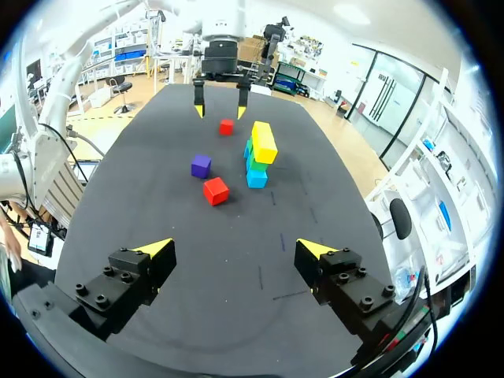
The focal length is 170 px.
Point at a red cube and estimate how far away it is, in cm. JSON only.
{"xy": [216, 190], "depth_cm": 26.1}
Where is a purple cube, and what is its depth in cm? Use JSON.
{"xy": [200, 167], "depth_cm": 29.0}
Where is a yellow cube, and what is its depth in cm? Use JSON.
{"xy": [263, 141], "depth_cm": 27.4}
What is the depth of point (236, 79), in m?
0.319
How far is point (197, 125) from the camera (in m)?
0.427
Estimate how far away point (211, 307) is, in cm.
17.0
